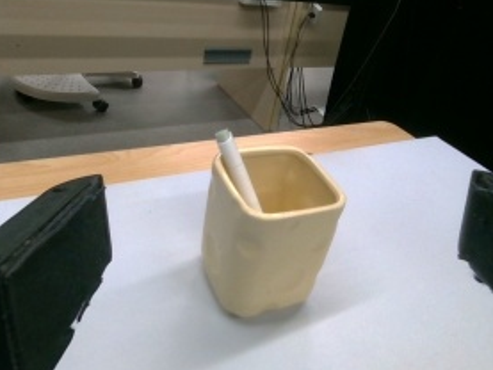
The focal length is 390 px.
width of the cup at (x=267, y=246) in scene = 9.4cm.
farther item, the wooden desk at (x=134, y=24) vs the cup at (x=267, y=246) = The wooden desk.
the cup at (x=267, y=246) ↔ the wooden desk at (x=134, y=24) distance = 130.6cm.
the cup at (x=267, y=246) size along longest axis = 13.3cm.
